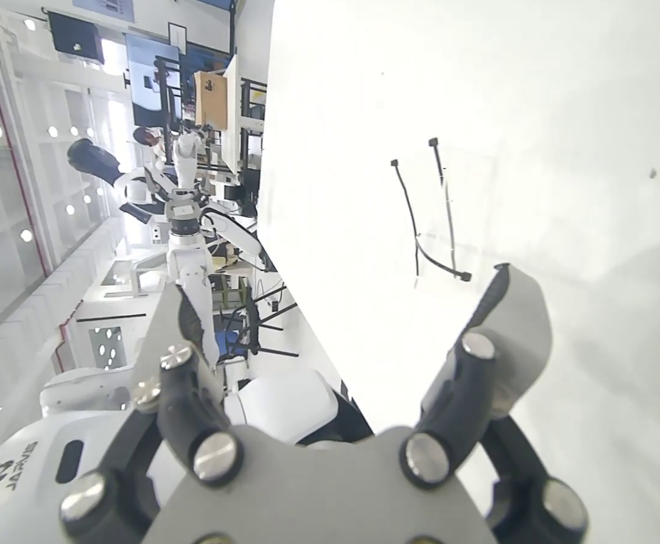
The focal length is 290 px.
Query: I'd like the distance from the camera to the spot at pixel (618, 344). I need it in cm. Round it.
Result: The camera is 12 centimetres from the spot at pixel (618, 344).
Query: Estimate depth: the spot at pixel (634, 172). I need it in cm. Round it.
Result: The camera is 12 centimetres from the spot at pixel (634, 172).
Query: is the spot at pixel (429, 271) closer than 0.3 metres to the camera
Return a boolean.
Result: true
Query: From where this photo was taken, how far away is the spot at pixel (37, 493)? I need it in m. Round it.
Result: 0.37 metres.
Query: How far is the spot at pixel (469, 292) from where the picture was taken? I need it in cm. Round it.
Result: The spot at pixel (469, 292) sits about 19 centimetres away.
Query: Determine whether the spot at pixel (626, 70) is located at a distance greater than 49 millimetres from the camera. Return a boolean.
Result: true
